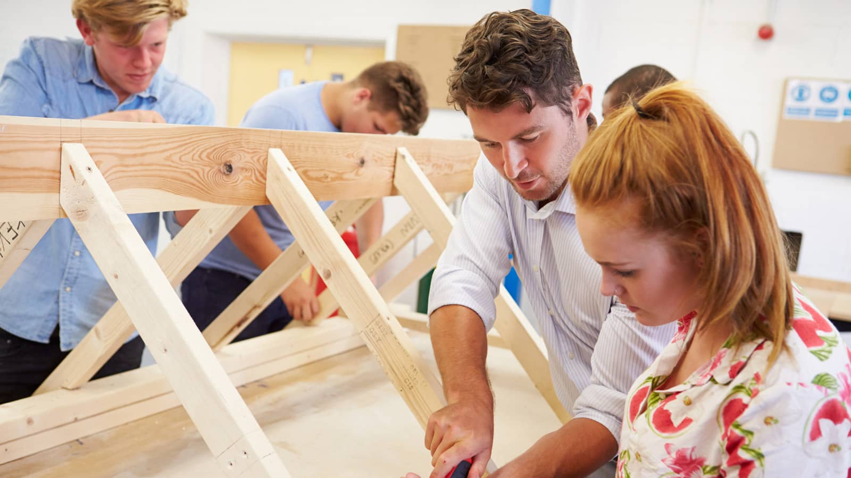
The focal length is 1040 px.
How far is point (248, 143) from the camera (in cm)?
149.4
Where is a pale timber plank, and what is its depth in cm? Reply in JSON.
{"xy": [163, 322], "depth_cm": 123.0}
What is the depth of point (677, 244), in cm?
108.8
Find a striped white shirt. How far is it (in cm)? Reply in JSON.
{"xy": [551, 290], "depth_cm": 156.6}
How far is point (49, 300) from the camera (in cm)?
181.1
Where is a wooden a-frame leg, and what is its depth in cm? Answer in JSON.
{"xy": [353, 291], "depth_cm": 148.3}
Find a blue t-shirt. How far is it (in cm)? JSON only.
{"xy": [274, 117], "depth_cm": 217.3}
